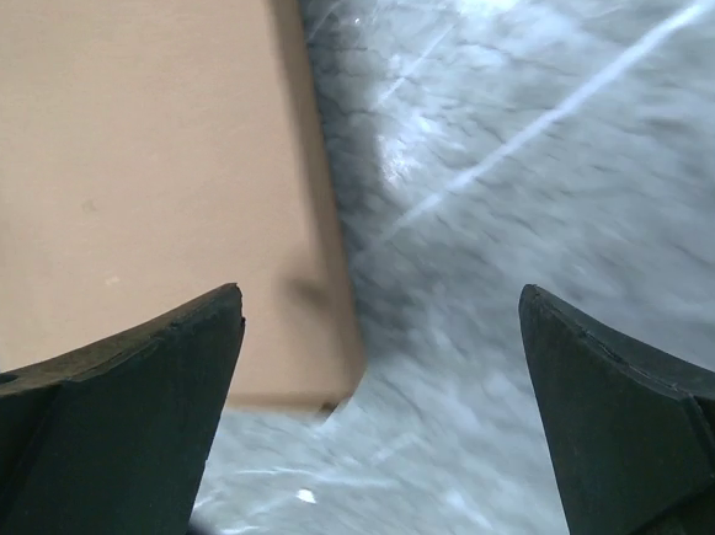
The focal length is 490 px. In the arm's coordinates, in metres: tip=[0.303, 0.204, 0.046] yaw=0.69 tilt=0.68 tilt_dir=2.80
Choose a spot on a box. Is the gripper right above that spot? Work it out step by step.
Box: pixel (161, 175)
Spot straight below the gripper: (423, 257)
Offset right in the image ≈ -0.081 m
Offset up in the image ≈ 0.033 m
Image right, in the arm's axes = (cos(yaw), sin(yaw)) = (cos(0.69), sin(0.69)) = (0.771, 0.637)
Image up, in the arm's axes = (-sin(yaw), cos(yaw)) = (-0.637, 0.771)
Move = offset right × image right + offset up × image up = -0.081 × (0.771, 0.637) + 0.033 × (-0.637, 0.771) = (-0.083, -0.026) m
Target = tip + move = (0.303, 0.204) + (-0.083, -0.026) = (0.220, 0.178) m
Distance to move = √((-0.083)² + (-0.026)²) = 0.087 m
Lined up (within 0.02 m)? 0.087 ≥ 0.02, so no
